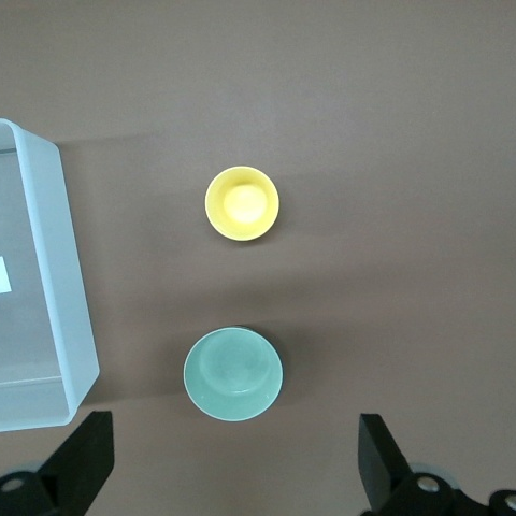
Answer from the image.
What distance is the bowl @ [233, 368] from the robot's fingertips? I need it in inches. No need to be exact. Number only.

16

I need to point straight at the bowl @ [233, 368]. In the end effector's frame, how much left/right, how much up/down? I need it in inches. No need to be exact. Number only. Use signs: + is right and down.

(-1, 4)

